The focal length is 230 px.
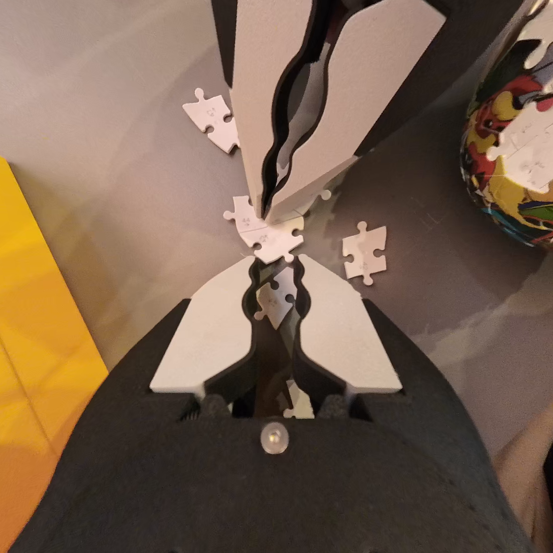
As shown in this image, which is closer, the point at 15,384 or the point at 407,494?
the point at 407,494

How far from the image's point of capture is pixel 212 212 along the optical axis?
0.15 metres

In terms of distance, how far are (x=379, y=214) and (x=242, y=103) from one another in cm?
10.3

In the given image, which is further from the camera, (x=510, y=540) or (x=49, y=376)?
(x=49, y=376)

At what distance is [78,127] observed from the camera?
146 mm

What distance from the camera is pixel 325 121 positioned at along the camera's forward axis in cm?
8.9

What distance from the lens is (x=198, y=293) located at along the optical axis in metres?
0.10

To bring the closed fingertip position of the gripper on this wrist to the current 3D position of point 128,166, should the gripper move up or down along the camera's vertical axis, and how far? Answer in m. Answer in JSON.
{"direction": "up", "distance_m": 0.059}

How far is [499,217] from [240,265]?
12.8 cm

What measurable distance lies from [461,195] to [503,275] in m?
0.06

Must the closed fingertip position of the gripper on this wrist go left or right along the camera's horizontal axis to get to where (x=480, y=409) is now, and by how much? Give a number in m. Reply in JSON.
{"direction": "right", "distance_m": 0.131}

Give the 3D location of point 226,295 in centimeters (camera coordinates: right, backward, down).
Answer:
(-2.1, -9.5, 0.8)

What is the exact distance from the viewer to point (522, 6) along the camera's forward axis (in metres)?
0.15

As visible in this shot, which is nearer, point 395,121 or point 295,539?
point 295,539

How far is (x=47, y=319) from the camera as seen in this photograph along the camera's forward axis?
0.12 m

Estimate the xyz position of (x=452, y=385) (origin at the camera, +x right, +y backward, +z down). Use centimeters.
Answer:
(11.3, -14.9, 7.0)

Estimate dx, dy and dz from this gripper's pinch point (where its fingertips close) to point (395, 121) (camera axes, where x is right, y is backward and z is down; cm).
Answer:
(4.2, 6.1, -4.5)

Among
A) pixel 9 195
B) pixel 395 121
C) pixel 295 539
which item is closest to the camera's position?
pixel 295 539

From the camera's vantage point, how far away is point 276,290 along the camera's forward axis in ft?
0.48

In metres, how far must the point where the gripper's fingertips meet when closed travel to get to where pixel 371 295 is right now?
0.07

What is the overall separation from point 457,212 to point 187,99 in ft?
0.62

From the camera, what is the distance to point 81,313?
143mm

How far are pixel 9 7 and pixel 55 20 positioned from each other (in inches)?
1.15

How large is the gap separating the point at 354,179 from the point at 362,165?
0.034 ft

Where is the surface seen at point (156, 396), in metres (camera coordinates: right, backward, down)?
(-0.031, -0.061, 0.031)

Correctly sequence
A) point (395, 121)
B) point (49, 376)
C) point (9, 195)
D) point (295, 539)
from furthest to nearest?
1. point (9, 195)
2. point (49, 376)
3. point (395, 121)
4. point (295, 539)

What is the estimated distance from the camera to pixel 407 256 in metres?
0.15
